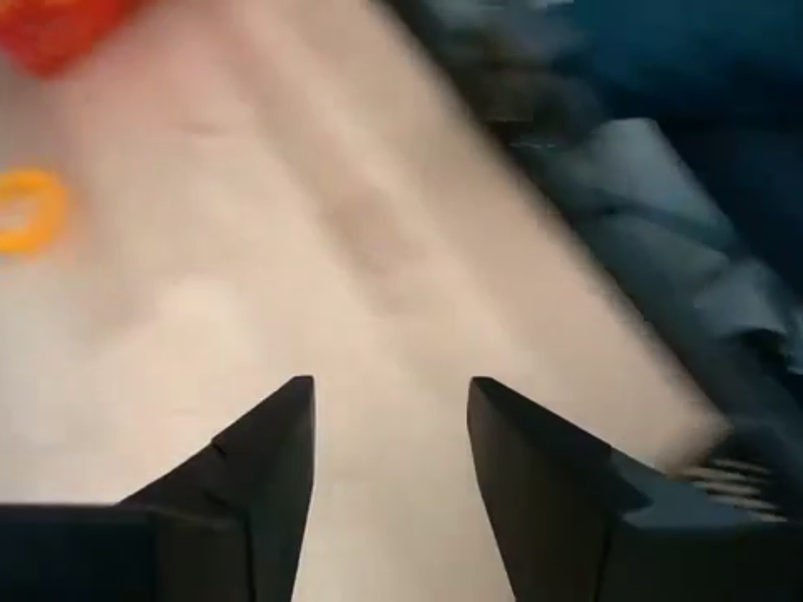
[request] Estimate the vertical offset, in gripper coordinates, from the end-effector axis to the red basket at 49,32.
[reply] 105 millimetres up
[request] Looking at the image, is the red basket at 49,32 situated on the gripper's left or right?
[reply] left
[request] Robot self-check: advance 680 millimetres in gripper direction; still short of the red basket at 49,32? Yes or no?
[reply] no
